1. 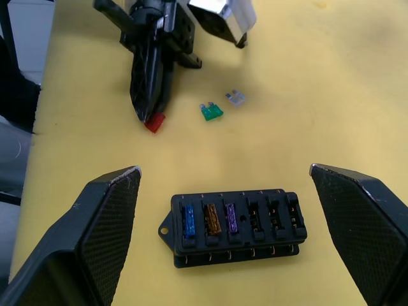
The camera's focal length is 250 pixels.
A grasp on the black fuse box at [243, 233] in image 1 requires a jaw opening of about 49 millimeters.
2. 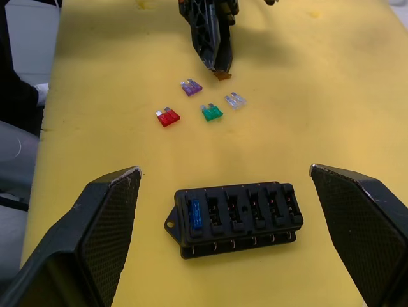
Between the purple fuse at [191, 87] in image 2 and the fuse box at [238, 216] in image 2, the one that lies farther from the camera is the purple fuse.
